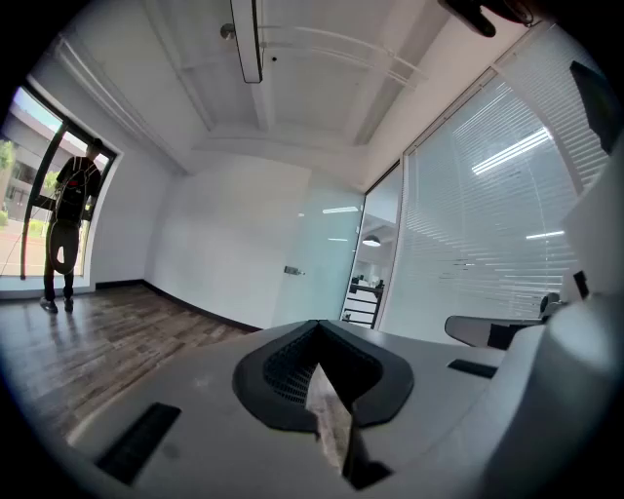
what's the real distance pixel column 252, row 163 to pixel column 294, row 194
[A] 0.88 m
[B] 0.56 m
A

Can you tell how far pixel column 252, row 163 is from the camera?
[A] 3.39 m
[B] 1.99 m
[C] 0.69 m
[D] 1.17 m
B

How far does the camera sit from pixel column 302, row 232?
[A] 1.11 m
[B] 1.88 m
B

